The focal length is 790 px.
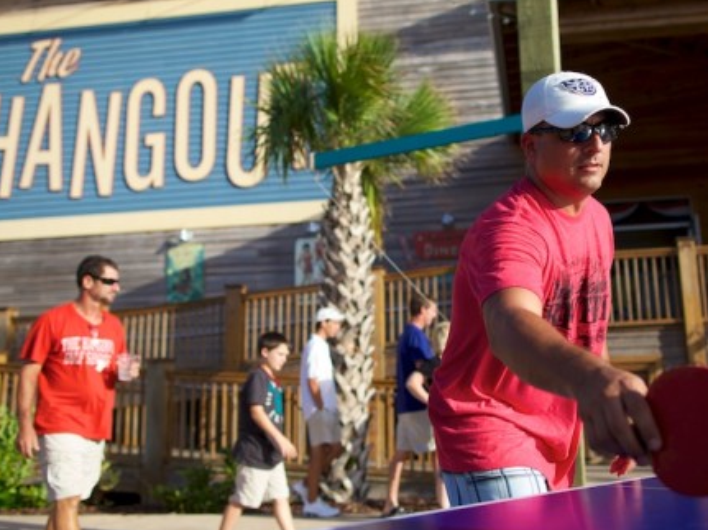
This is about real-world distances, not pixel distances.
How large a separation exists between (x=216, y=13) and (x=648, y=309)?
38.7 feet

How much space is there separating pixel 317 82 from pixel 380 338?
12.0 feet

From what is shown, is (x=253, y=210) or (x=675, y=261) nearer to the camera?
(x=675, y=261)

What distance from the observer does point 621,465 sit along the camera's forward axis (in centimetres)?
218

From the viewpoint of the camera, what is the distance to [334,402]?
766 centimetres

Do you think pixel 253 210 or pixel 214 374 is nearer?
pixel 214 374

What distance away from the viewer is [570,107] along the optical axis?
201 centimetres

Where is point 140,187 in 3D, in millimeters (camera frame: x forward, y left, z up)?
(17427, 4547, 1667)

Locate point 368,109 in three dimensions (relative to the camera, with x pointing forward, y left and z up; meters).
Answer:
(9.55, -0.18, 1.90)

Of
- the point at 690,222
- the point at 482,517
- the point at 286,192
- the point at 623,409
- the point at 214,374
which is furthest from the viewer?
the point at 286,192

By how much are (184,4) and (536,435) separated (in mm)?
17593

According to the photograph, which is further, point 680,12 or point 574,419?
point 680,12

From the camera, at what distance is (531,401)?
2.16 m

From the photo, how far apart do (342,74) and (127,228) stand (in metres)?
9.39

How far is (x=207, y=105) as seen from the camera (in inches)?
679

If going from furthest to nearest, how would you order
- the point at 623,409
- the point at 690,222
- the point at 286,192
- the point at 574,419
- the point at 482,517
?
the point at 286,192 → the point at 690,222 → the point at 574,419 → the point at 482,517 → the point at 623,409

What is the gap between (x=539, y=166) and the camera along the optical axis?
7.09 ft

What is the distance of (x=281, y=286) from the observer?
1603 centimetres

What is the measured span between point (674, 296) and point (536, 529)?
10.7 m

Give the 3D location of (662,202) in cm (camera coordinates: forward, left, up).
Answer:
(1398, -569, 115)

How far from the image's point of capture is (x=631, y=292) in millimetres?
11114

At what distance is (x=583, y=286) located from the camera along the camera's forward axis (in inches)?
87.5

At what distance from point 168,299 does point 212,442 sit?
7585 millimetres
